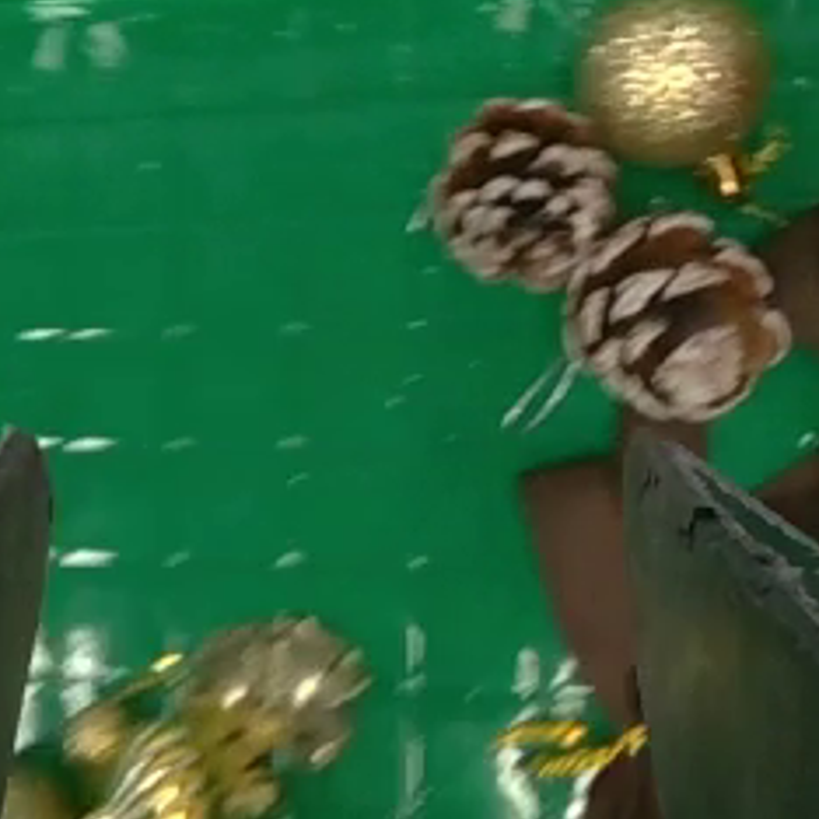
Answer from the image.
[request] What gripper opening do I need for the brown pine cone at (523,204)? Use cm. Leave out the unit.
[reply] 3.4
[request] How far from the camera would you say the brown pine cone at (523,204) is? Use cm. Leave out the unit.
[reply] 26.3
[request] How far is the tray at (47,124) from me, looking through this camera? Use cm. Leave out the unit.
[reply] 32.7
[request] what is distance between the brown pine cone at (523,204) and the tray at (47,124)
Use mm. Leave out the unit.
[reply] 126
